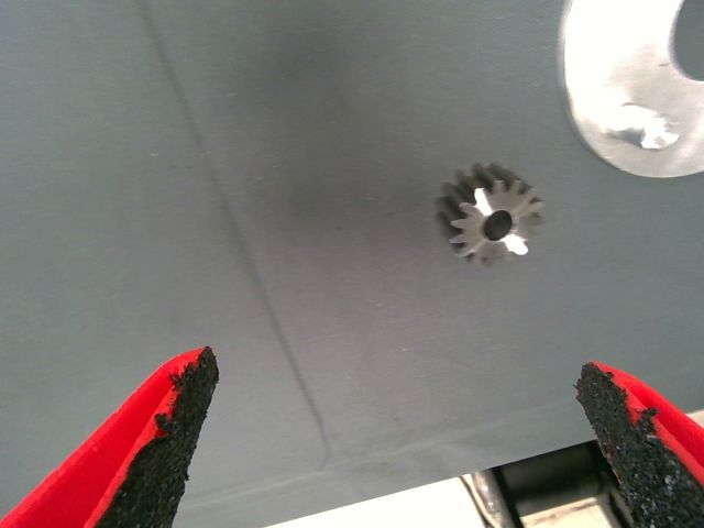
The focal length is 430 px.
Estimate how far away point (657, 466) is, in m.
0.071
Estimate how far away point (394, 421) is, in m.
0.276
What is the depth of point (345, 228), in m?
0.201
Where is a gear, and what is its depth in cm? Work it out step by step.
Pixel: (490, 213)
Endpoints: (443, 196), (532, 234)
Apparent size = sqrt((532 - 443)^2 + (234 - 196)^2) = 97 px
True size ≈ 4.3 cm
Distance = focal length * true size / apparent size = 430 * 4.3 / 97 = 19.1 cm
